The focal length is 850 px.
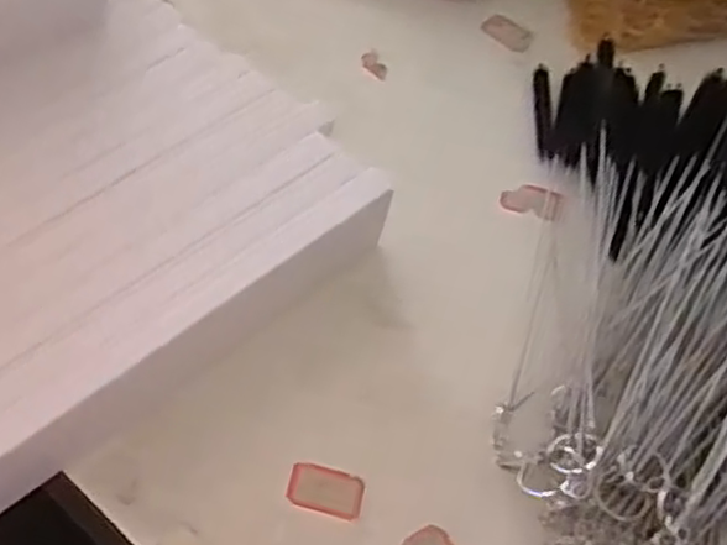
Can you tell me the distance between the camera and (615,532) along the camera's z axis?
41.0 centimetres

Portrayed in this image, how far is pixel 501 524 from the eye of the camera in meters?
0.418

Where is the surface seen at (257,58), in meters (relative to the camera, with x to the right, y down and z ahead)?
(-0.072, -0.141, 0.573)

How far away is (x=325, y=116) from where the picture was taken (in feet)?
1.604

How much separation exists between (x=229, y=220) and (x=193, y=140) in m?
0.058

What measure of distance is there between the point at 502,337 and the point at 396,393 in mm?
69

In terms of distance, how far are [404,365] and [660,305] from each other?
139 mm

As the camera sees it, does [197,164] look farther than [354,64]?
No

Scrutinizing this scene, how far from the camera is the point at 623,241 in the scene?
0.521 metres

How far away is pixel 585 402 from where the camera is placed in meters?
0.445

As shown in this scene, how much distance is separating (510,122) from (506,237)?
0.090 meters

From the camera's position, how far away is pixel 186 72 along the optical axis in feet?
1.615

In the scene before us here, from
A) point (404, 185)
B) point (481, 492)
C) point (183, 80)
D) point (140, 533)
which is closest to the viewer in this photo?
point (140, 533)

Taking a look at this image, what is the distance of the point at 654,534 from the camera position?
0.406 metres

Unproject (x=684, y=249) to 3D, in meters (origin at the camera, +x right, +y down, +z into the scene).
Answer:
(0.171, -0.011, 0.499)

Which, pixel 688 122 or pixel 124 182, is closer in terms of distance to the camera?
pixel 124 182

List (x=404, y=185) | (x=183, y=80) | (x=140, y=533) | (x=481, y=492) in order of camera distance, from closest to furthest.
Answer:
(x=140, y=533) < (x=481, y=492) < (x=183, y=80) < (x=404, y=185)

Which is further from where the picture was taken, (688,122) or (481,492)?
(688,122)

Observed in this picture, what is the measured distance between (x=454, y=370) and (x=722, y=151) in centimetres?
20.6

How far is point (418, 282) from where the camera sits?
50.2 centimetres

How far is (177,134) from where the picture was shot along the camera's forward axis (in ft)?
1.521

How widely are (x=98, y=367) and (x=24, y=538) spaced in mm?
765

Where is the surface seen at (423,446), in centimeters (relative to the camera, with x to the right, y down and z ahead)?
(2.9, 9.0, 43.9)
